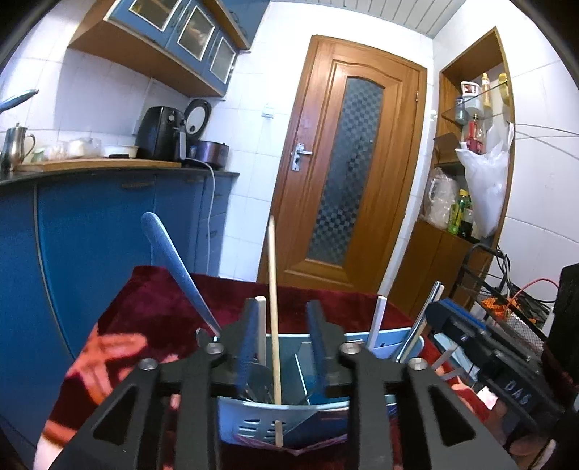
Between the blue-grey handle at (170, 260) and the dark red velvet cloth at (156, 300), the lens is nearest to the blue-grey handle.
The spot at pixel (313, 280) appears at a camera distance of 1492 millimetres.
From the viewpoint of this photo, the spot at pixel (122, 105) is 748 millimetres away.
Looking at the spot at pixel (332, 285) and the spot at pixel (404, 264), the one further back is the spot at pixel (332, 285).
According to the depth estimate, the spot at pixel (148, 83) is 837 millimetres from the camera.
